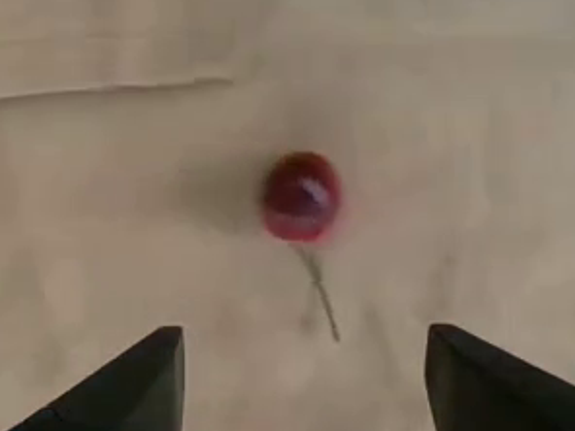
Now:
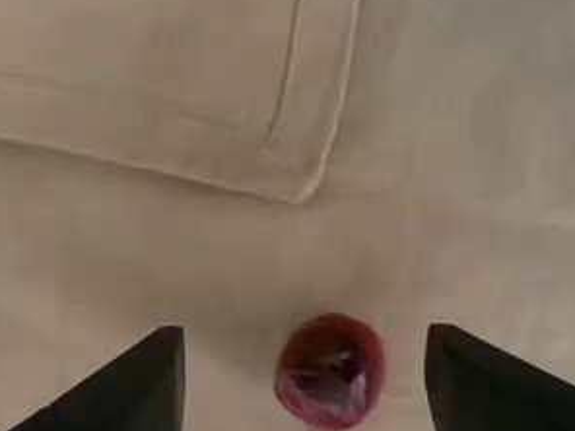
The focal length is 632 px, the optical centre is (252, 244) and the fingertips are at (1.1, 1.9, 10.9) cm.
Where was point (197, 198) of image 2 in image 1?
[155, 100]
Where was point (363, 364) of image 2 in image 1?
[323, 182]
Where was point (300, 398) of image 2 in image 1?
[286, 221]
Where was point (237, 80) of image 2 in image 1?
out of view
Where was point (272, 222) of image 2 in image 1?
[218, 99]
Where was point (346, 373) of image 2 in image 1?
[313, 193]
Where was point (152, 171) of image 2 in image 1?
[117, 88]
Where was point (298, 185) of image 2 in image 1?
[226, 63]
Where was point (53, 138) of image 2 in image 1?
[34, 86]
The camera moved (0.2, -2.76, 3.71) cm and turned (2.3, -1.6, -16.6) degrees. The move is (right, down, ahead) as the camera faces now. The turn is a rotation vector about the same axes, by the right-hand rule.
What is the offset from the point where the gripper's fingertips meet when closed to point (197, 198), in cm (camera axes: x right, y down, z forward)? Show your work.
In image 1: (155, 100)
Lens distortion: small
Without the rotation = (155, 100) rotated by (-2.3, 1.6, 16.6) degrees = (214, 108)
Disparity in y = 108 − 198 = -90 px
Pixels from centre = 108 − 244 = -136 px
Depth = (focal length × move down − pixels from centre × move ahead) ÷ disparity = (632 × (-2.76) − (-136) × 3.71) ÷ (-90) = (-1744.32 − (-504.56)) ÷ (-90) = -1239.76 ÷ (-90) = 13.8 cm
Right of the camera = (x − centre x) × depth ÷ focal length = (197 − 252) × 13.8 ÷ 632 = -1.2 cm
Down from the camera = (y − centre y) × depth ÷ focal length = (198 − 244) × 13.8 ÷ 632 = -1.0 cm
From the fingertips = (right, down, depth) − fingertips = (-1.2, -1.0, 13.8) − (1.1, 1.9, 10.9) = (-2.3, -2.9, 2.9) cm
Is that point where the fingertips would close? no
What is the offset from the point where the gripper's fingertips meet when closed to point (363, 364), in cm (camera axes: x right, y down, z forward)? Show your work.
In image 1: (323, 182)
Lens distortion: small
Without the rotation = (323, 182) rotated by (-2.3, 1.6, 16.6) degrees = (352, 232)
Disparity in y = 232 − 364 = -132 px
Pixels from centre = 232 − 244 = -12 px
Depth = (focal length × move down − pixels from centre × move ahead) ÷ disparity = (632 × (-2.76) − (-12) × 3.71) ÷ (-132) = (-1744.32 − (-44.52)) ÷ (-132) = -1699.8 ÷ (-132) = 12.9 cm
Right of the camera = (x − centre x) × depth ÷ focal length = (363 − 252) × 12.9 ÷ 632 = 2.3 cm
Down from the camera = (y − centre y) × depth ÷ focal length = (364 − 244) × 12.9 ÷ 632 = 2.4 cm
From the fingertips = (right, down, depth) − fingertips = (2.3, 2.4, 12.9) − (1.1, 1.9, 10.9) = (1.2, 0.5, 2.0) cm
Is that point where the fingertips would close? no
